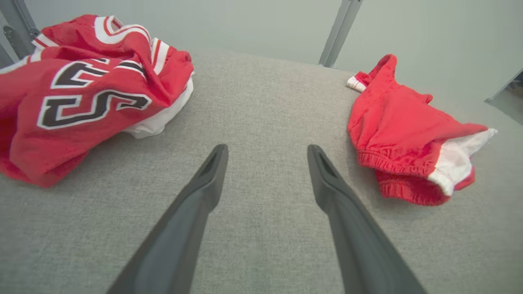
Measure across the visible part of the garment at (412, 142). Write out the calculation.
Physical size ≈ 17.0 cm
Endpoints: (355, 101), (469, 184)
Size in the image = √((469 - 355)² + (184 - 101)²) = 141 px
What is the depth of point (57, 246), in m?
0.14
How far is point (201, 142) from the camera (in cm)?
21.9
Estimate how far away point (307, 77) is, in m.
0.38
